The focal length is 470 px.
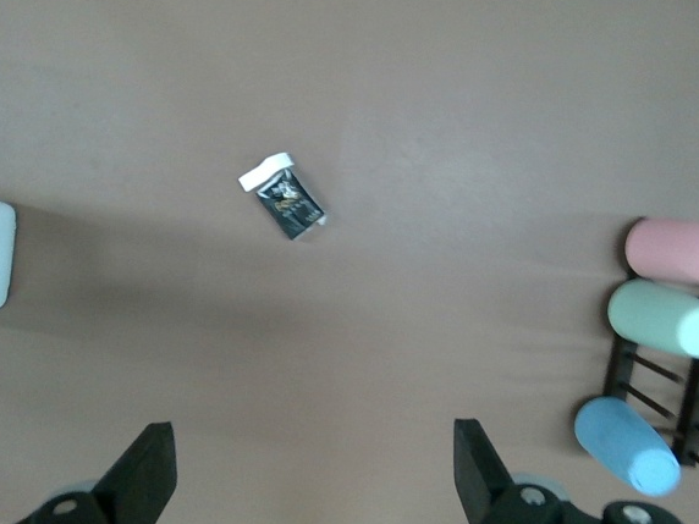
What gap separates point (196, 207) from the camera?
595 mm

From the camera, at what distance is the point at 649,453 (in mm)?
494

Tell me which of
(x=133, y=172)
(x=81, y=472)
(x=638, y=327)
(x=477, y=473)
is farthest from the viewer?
(x=81, y=472)

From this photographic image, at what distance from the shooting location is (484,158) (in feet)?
1.91

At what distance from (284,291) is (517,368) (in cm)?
31.7

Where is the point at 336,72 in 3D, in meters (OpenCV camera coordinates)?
(-0.016, -0.231, 0.572)

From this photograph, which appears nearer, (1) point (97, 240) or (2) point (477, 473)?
(2) point (477, 473)

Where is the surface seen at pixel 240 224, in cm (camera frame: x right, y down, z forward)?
(-13.8, -4.8, 59.7)

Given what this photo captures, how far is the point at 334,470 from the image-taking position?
633mm

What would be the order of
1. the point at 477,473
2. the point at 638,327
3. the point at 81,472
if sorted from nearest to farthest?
the point at 477,473, the point at 638,327, the point at 81,472

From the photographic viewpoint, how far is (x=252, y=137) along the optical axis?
58.4 centimetres

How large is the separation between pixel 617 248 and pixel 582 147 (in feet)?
0.44

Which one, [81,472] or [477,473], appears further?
[81,472]

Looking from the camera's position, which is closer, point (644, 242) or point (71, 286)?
point (644, 242)

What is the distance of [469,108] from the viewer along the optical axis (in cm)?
57.5

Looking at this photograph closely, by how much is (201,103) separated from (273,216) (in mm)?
169

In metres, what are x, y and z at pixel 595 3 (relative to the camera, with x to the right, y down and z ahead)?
(0.293, -0.308, 0.556)

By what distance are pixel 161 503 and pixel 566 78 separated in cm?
61.0

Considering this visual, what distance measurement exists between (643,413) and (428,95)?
1.623ft

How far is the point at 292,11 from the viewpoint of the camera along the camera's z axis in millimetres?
564

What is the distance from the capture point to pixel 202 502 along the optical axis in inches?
25.21

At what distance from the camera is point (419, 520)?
640 millimetres

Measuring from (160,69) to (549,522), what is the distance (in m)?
0.62
